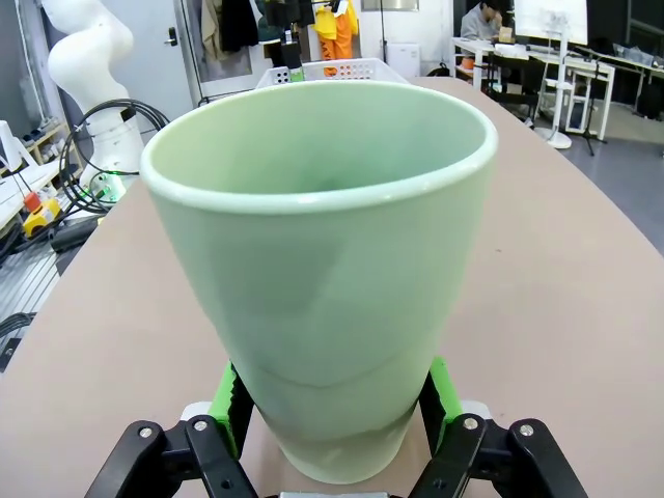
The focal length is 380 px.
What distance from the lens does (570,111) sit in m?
2.499

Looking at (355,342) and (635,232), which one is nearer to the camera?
(355,342)

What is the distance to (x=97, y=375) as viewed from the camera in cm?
22.4

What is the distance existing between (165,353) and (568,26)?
10.229ft

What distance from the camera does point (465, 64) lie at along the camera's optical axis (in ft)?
8.756

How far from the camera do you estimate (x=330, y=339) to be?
0.238 ft

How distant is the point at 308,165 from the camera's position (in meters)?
0.119

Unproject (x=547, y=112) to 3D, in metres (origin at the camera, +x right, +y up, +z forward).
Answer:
(1.884, 1.328, 2.756)

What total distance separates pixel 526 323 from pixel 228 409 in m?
0.204

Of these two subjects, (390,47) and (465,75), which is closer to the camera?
(465,75)

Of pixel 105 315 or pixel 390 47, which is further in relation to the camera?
pixel 390 47

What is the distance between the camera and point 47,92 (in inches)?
108.23

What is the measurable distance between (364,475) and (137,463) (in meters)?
0.106

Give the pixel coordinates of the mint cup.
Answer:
(321, 259)

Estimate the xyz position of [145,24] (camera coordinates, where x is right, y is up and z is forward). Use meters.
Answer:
(-1.900, 2.436, 2.954)

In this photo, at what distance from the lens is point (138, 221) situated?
385 mm

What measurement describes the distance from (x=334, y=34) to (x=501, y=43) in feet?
4.535

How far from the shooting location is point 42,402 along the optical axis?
203 mm
